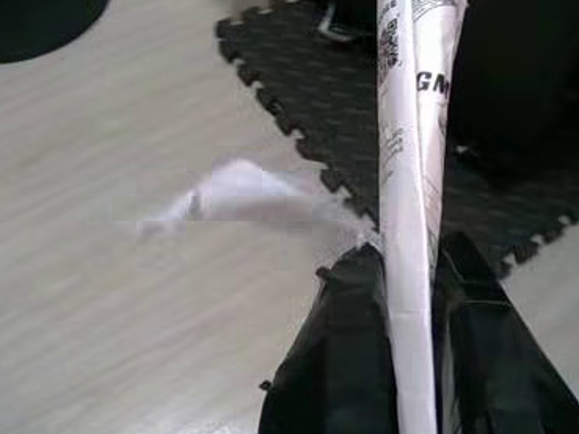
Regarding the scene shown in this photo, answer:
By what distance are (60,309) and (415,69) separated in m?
0.785

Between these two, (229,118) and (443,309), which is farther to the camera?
(229,118)

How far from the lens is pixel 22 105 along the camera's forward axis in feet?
3.048

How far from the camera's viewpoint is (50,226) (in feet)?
2.802

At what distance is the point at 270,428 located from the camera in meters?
0.070

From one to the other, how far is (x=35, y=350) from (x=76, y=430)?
0.380ft

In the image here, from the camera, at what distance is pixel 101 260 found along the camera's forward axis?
0.836m

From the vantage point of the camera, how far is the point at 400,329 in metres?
0.078

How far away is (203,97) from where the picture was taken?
94.7 cm

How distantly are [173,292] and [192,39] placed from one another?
414 mm

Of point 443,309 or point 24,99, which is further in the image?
point 24,99

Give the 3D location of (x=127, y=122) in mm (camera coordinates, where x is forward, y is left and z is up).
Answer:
(922, 229, 135)

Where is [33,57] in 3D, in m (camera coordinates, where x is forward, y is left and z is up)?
(0.968, 0.379, 0.240)

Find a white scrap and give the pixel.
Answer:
(236,196)

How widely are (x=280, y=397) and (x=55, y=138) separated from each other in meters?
0.905

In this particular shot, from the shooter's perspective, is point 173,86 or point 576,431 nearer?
point 576,431

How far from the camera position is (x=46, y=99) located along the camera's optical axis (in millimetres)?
936

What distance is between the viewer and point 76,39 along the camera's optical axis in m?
0.988
